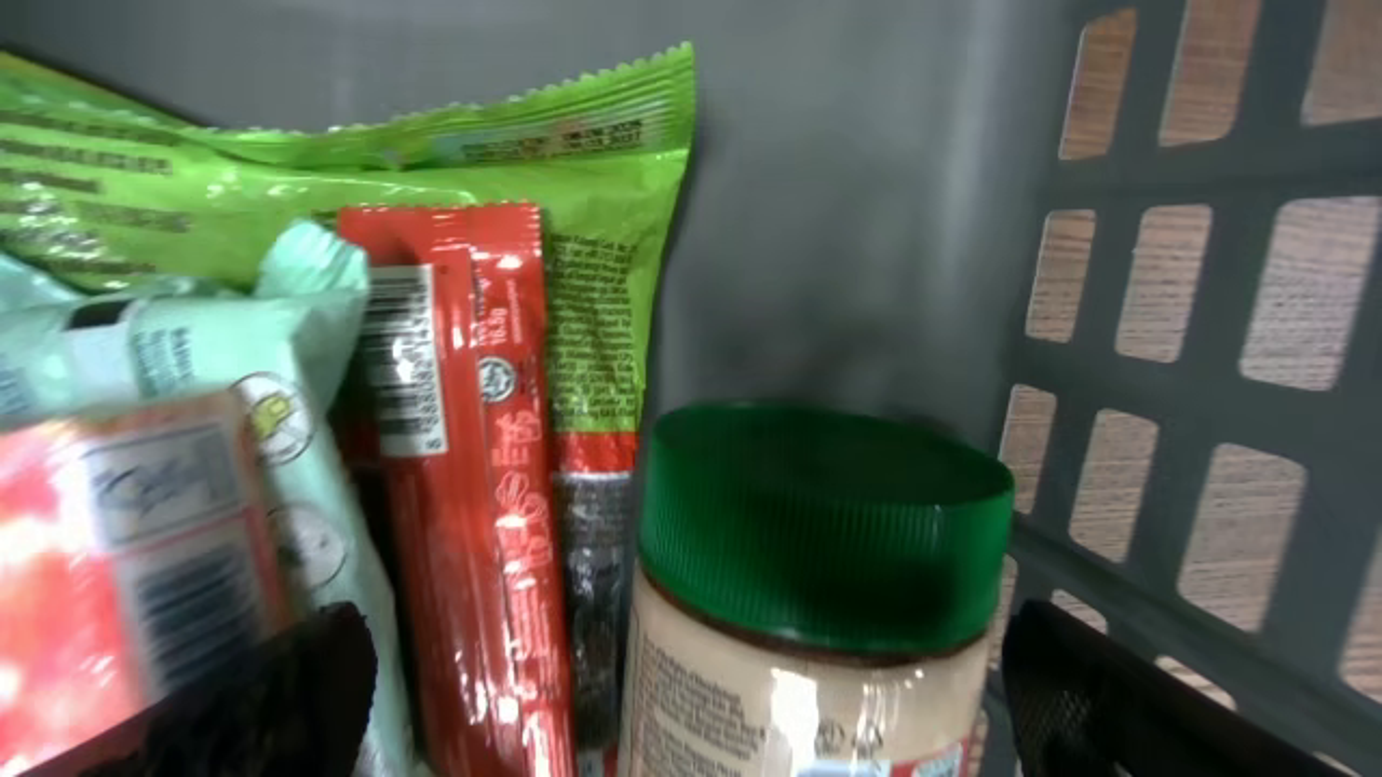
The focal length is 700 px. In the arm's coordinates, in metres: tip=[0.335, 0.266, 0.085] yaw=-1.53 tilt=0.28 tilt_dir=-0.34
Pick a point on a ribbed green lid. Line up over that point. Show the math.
Ribbed green lid: pixel (823, 536)
Where the gripper would land: (676, 582)
Error right in the image ≈ 0.021 m
Error up in the image ≈ 0.011 m
Image right, in the arm's axes = (cos(yaw), sin(yaw)) = (cos(-1.53), sin(-1.53)) = (0.041, -0.999)
Image up, in the arm's axes = (-sin(yaw), cos(yaw)) = (0.999, 0.041)
Move = error right · image right + error up · image up = 0.021 · (0.041, -0.999) + 0.011 · (0.999, 0.041) = (0.012, -0.021) m
Target = tip + move = (0.335, 0.266) + (0.012, -0.021) = (0.347, 0.245) m
Distance to move = √(0.012² + (-0.021)²) = 0.024 m
Lined up already (within 0.02 m)? 0.024 ≥ 0.02, so no
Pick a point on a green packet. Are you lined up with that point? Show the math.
Green packet: pixel (175, 337)
Where the gripper would land: (676, 582)
Error right in the image ≈ -0.070 m
Error up in the image ≈ 0.040 m
Image right, in the arm's axes = (cos(yaw), sin(yaw)) = (cos(-1.53), sin(-1.53)) = (0.041, -0.999)
Image up, in the arm's axes = (-sin(yaw), cos(yaw)) = (0.999, 0.041)
Move = error right · image right + error up · image up = -0.070 · (0.041, -0.999) + 0.040 · (0.999, 0.041) = (0.037, 0.072) m
Target = tip + move = (0.335, 0.266) + (0.037, 0.072) = (0.372, 0.338) m
Distance to move = √(0.037² + 0.072²) = 0.081 m
Lined up (within 0.02 m)? 0.081 ≥ 0.02, so no
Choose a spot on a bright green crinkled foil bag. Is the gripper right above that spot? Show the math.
Bright green crinkled foil bag: pixel (141, 193)
Where the gripper would land: (676, 582)
Error right in the image ≈ -0.089 m
Error up in the image ≈ 0.061 m
Image right, in the arm's axes = (cos(yaw), sin(yaw)) = (cos(-1.53), sin(-1.53)) = (0.041, -0.999)
Image up, in the arm's axes = (-sin(yaw), cos(yaw)) = (0.999, 0.041)
Move = error right · image right + error up · image up = -0.089 · (0.041, -0.999) + 0.061 · (0.999, 0.041) = (0.057, 0.091) m
Target = tip + move = (0.335, 0.266) + (0.057, 0.091) = (0.392, 0.357) m
Distance to move = √(0.057² + 0.091²) = 0.107 m
Lined up (within 0.02 m)? 0.107 ≥ 0.02, so no
